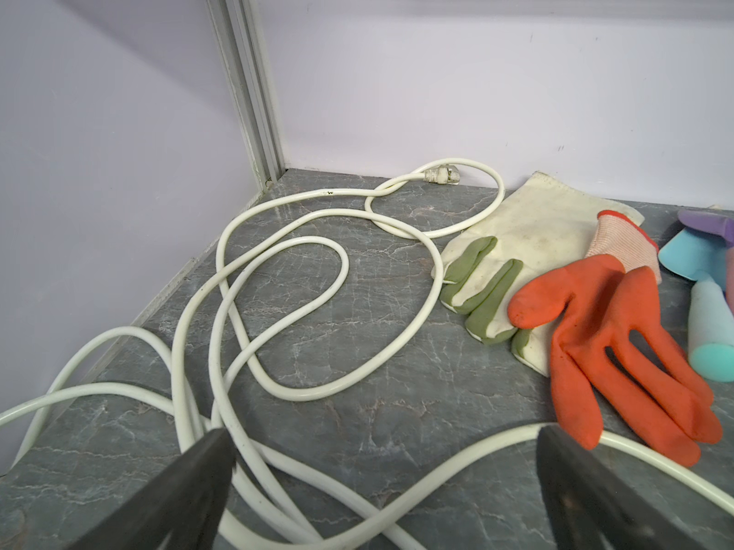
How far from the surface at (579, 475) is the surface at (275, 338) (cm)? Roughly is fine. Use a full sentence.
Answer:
The vector from the surface at (275, 338) to the surface at (579, 475) has a length of 21 cm.
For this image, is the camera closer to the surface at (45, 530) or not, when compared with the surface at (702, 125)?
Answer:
Yes.
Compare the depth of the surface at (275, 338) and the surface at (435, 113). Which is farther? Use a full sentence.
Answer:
Between the surface at (275, 338) and the surface at (435, 113), the more distant from the lens is the surface at (435, 113).
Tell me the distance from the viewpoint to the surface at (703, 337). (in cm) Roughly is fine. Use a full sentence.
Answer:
The distance between the lens and the surface at (703, 337) is 19 cm.
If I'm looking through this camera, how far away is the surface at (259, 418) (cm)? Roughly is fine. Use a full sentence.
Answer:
The surface at (259, 418) has a depth from the camera of 21 cm.
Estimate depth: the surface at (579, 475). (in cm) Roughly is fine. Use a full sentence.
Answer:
The camera depth at the surface at (579, 475) is 7 cm.
